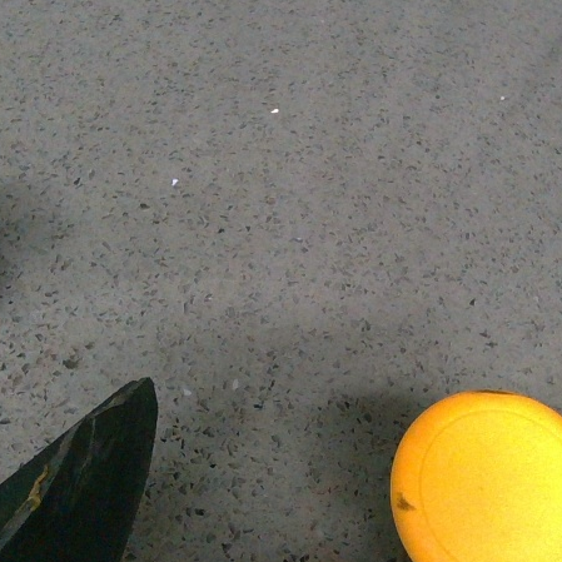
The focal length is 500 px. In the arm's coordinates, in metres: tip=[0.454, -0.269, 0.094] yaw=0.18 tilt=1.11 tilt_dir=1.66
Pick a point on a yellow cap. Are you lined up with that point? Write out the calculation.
Yellow cap: pixel (503, 485)
Where the gripper would land if lowered straight down: (301, 455)
Gap right in the image ≈ 0.018 m
Gap up in the image ≈ -0.024 m
Image right, in the arm's axes = (cos(yaw), sin(yaw)) = (cos(0.18), sin(0.18)) = (0.984, 0.179)
Image up, in the arm's axes = (-sin(yaw), cos(yaw)) = (-0.179, 0.984)
Move = gap right * image right + gap up * image up = 0.018 * (0.984, 0.179) + (-0.024) * (-0.179, 0.984) = (0.022, -0.020) m
New position = tip + move = (0.454, -0.269) + (0.022, -0.020) = (0.476, -0.289) m
Distance to move = sqrt(0.022^2 + (-0.020)^2) = 0.030 m
Lined up (within 0.02 m)? 0.030 >= 0.02, so no
